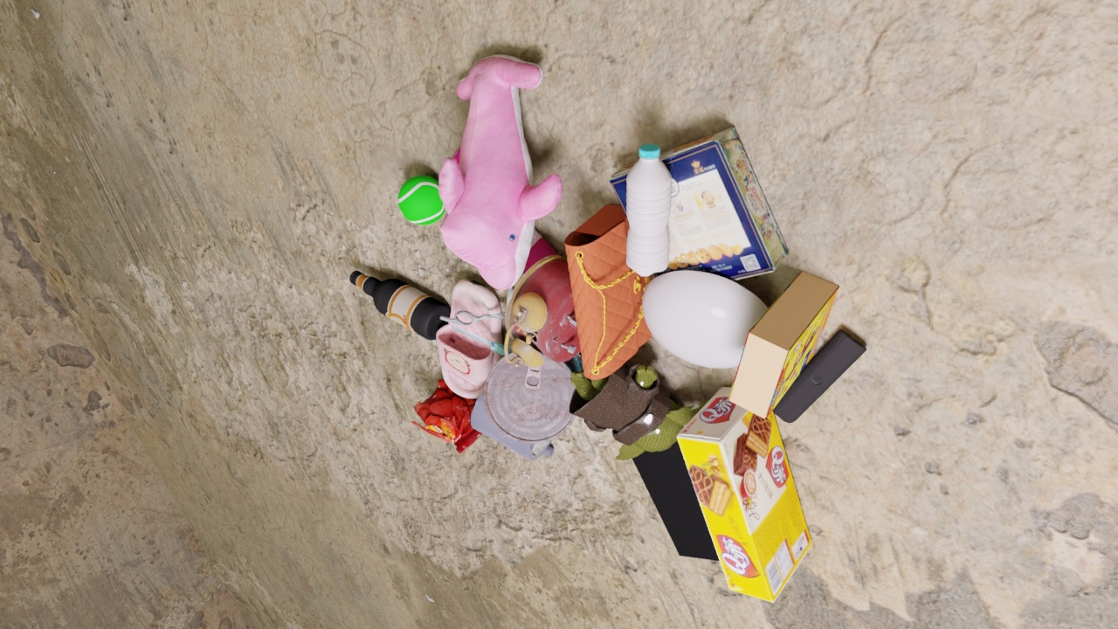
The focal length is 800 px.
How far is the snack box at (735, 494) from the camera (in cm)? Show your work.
Edge pixels: (713, 394), (780, 592)
Real size across the view ≈ 24.3 cm
Size in the image = √((780 - 713)² + (592 - 394)²) = 209 px
Distance = focal length × real size / size in the image = 800 × 24.3 / 209 = 93.0 cm
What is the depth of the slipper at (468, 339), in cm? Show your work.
Edge pixels: (489, 289), (451, 389)
Real size across the view ≈ 15.7 cm
Size in the image = √((489 - 451)² + (389 - 289)²) = 107 px
Distance = focal length × real size / size in the image = 800 × 15.7 / 107 = 117.4 cm
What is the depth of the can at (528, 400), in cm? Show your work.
Edge pixels: (483, 392), (573, 392)
Real size across the view ≈ 12.3 cm
Size in the image = 573 - 483 = 90 px
Distance = focal length × real size / size in the image = 800 × 12.3 / 90 = 109.3 cm
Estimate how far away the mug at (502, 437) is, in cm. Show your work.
Edge pixels: (475, 403), (550, 456)
Real size across the view ≈ 13.7 cm
Size in the image = √((550 - 475)² + (456 - 403)²) = 92 px
Distance = focal length × real size / size in the image = 800 × 13.7 / 92 = 119.1 cm
